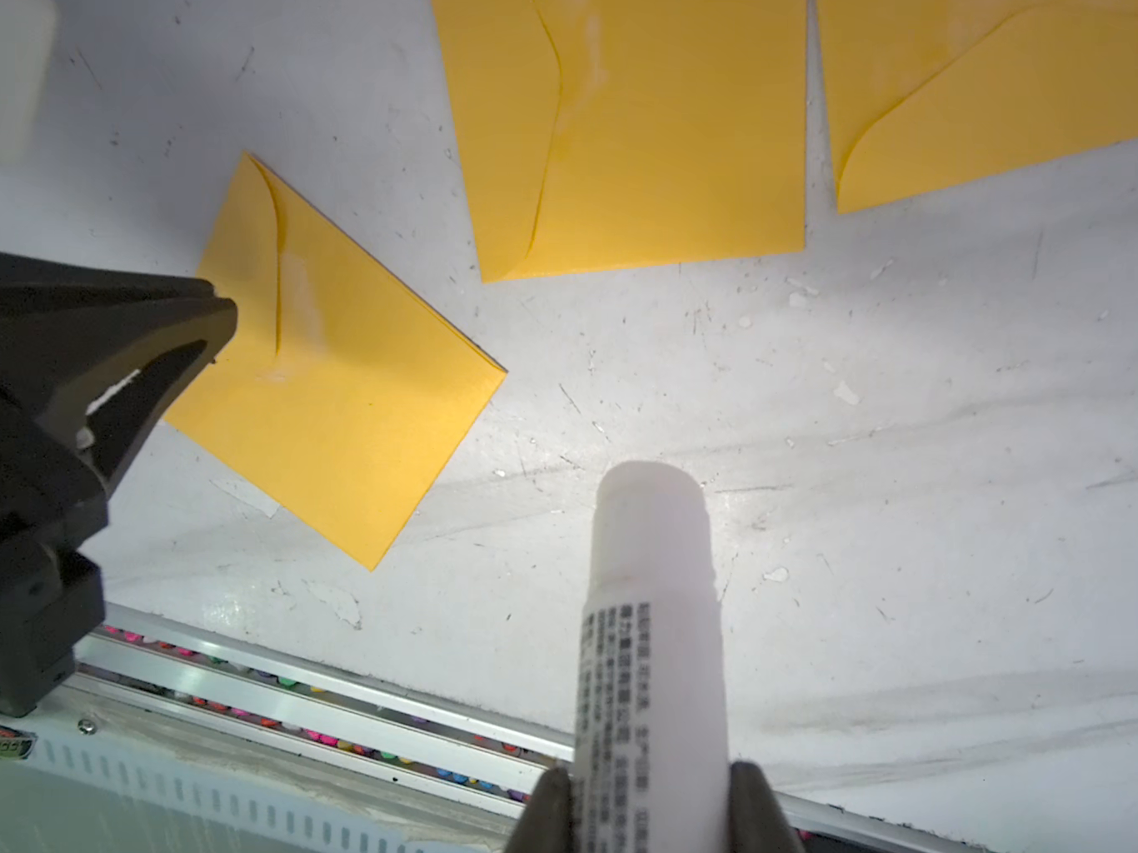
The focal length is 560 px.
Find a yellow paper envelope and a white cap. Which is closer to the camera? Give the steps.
Yellow paper envelope: pixel (630, 102), depth ≈ 17.3 cm
White cap: pixel (651, 521), depth ≈ 9.9 cm
Depths: 9.9 < 17.3
Closer to the camera: white cap
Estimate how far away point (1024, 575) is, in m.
0.218
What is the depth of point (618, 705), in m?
0.083
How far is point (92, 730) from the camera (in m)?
0.302
